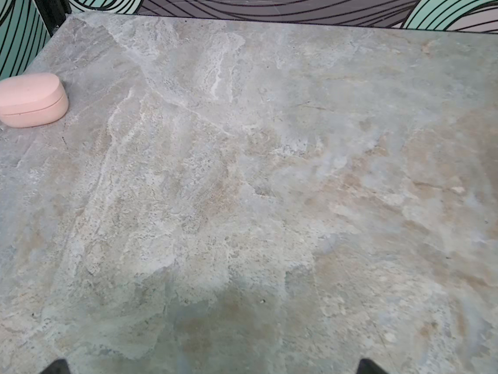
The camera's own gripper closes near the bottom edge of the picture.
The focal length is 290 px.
Query: Is the gripper currently to the right of the pink oval case seen at (28, 99), so that it must move left? True or false?
Result: true
Query: How far does the arm still need to advance before the fingertips are even with the pink oval case seen at (28, 99)?
Result: 18.7 cm
Query: how about the pink oval case seen at (28, 99), up or down from the gripper's centerline in the gripper cam?
Result: up
